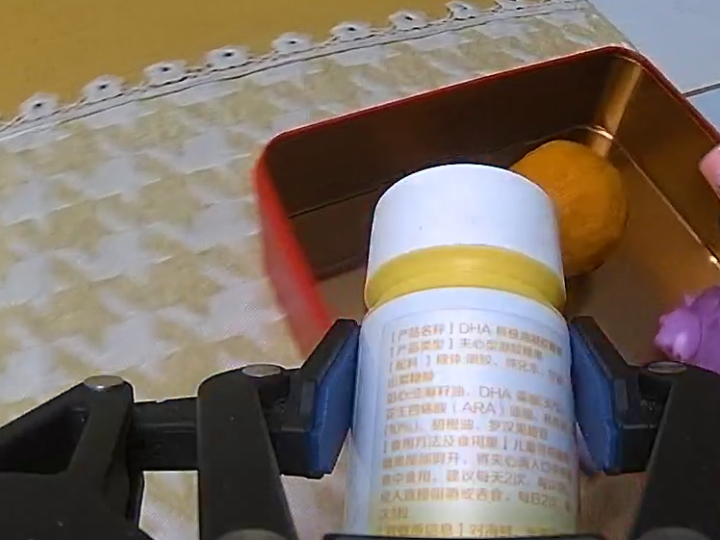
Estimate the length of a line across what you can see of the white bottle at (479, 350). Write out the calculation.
True size ≈ 3.8 cm
Edges: (359, 348), (569, 353)
Apparent size = sqrt((569 - 359)^2 + (353 - 348)^2) = 210 px
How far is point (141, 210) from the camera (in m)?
0.298
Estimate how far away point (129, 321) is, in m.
0.263
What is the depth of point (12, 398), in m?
0.230
